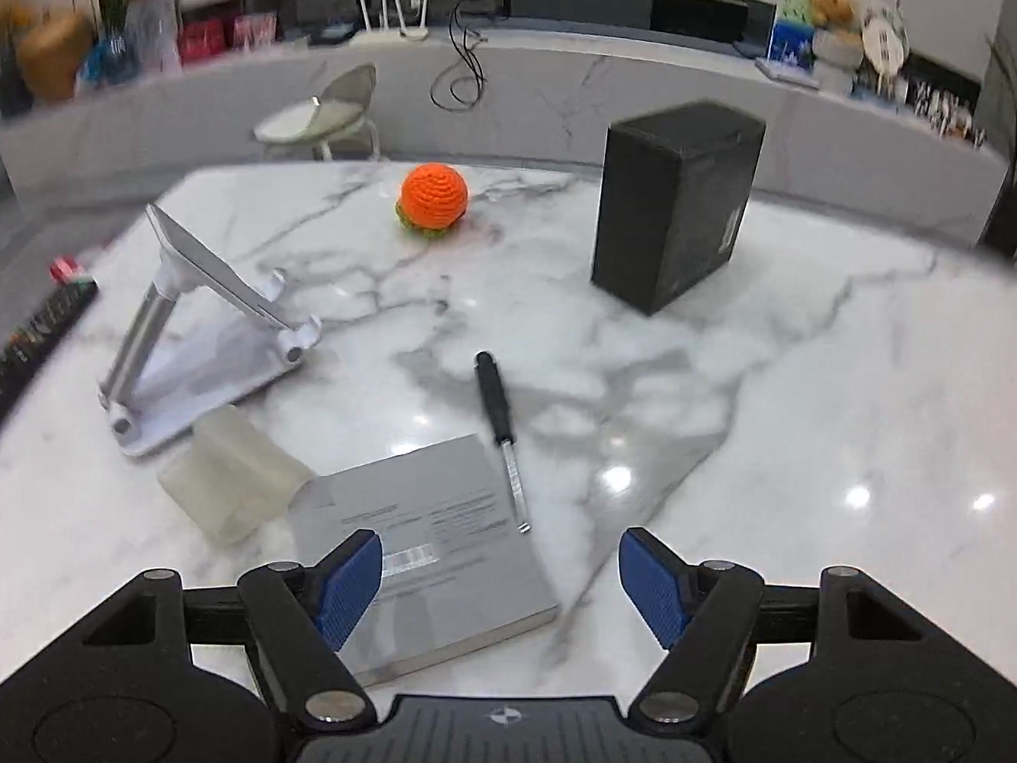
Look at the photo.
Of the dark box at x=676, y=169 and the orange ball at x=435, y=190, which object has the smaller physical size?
The orange ball
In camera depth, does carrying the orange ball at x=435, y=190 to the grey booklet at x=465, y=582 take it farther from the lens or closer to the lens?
Closer
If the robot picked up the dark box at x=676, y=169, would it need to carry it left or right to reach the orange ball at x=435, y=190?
Left
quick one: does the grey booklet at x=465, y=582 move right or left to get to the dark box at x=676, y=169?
Right
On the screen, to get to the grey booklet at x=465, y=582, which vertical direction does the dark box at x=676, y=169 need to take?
Down
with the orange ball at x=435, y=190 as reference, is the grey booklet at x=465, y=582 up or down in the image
Down
